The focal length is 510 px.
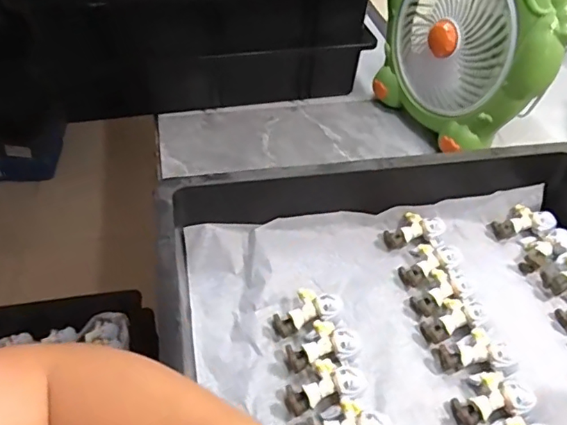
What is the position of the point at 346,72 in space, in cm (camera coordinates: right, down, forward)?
(8.9, -19.8, 71.7)

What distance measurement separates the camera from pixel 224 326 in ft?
1.490

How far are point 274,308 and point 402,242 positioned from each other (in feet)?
0.500

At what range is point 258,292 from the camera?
1.534 ft

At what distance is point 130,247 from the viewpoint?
211.0 cm

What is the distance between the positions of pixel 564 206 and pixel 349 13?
14.11 inches

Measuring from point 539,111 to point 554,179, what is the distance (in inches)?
10.73

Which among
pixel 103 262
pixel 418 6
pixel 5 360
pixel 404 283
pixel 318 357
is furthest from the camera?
pixel 103 262

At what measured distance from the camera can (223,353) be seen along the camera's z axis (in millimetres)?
434

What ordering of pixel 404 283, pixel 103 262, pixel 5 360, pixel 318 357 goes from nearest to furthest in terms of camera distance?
pixel 5 360 → pixel 318 357 → pixel 404 283 → pixel 103 262

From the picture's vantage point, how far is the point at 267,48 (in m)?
0.683

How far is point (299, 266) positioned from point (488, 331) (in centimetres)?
17.8

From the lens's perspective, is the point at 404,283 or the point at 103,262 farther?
the point at 103,262

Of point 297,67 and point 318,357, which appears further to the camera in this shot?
point 297,67

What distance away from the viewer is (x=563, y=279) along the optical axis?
18.80 inches

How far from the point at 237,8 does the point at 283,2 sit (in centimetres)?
5.6

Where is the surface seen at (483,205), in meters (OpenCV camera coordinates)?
(0.217, -0.007, 0.551)

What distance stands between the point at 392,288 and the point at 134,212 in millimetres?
1724

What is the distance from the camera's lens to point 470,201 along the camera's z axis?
54.3cm

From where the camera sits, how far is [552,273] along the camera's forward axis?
0.488m

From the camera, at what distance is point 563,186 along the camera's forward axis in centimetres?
53.7

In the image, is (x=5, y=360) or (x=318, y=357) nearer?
(x=5, y=360)

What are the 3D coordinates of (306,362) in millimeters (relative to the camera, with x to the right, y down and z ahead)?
(18, 122, 412)
